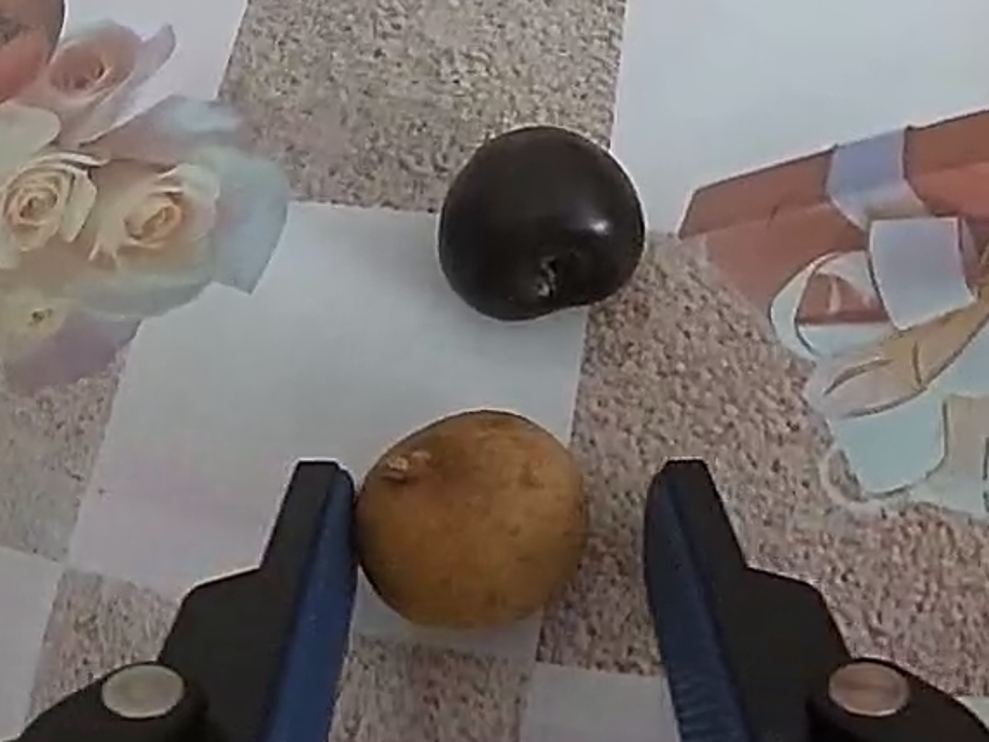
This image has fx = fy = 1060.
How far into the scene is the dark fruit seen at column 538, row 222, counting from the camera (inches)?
About 5.2 inches from the camera.

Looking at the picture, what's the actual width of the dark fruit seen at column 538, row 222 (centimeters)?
Approximately 2.6 centimeters.

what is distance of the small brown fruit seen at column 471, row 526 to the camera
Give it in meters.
The depth is 0.111 meters.

